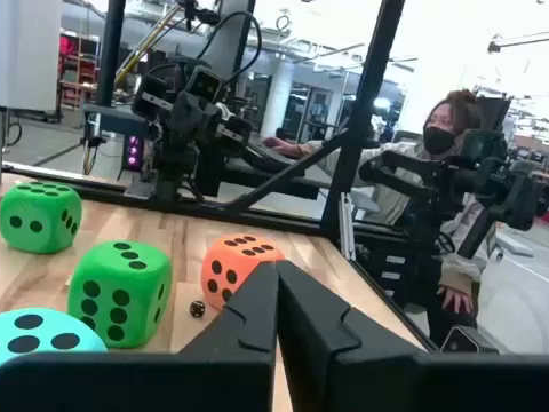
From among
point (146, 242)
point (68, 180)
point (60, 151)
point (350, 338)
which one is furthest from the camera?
point (60, 151)

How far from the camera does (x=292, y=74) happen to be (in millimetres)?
4766

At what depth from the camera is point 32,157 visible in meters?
3.243

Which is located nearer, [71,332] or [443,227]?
[71,332]

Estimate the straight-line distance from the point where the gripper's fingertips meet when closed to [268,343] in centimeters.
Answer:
4.9

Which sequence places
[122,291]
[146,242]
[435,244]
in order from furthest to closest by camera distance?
[435,244], [146,242], [122,291]

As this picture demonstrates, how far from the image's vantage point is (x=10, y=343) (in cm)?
21.0

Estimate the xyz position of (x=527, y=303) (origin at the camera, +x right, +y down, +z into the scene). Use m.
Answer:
(1.861, 0.724, 2.881)

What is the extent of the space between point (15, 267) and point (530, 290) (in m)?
3.613

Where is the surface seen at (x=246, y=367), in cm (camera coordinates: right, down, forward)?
(-0.3, 1.5, 3.5)

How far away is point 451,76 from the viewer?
15.021 feet

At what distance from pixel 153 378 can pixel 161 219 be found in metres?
0.702

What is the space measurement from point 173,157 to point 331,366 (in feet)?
2.280

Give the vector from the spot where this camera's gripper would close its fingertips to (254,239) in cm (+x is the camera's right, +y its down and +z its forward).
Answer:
(-2.8, 2.5, 38.1)

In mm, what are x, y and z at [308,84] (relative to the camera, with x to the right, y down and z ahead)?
(423, -1584, 4882)

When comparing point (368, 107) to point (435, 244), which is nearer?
point (368, 107)

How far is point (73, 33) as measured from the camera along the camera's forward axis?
14.649ft

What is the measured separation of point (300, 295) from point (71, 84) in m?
5.357

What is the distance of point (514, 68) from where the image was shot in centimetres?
432.7

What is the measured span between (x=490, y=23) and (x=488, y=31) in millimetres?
81

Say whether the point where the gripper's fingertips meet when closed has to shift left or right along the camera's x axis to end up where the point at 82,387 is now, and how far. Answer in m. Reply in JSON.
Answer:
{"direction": "left", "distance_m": 0.019}

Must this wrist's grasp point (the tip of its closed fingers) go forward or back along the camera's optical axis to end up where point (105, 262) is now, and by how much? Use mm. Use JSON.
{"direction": "forward", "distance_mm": 222}

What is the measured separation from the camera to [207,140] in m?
0.580

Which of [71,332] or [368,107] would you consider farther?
[368,107]

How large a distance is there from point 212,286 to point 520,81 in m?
4.991

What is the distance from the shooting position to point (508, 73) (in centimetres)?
436.5

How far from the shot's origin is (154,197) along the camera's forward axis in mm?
744
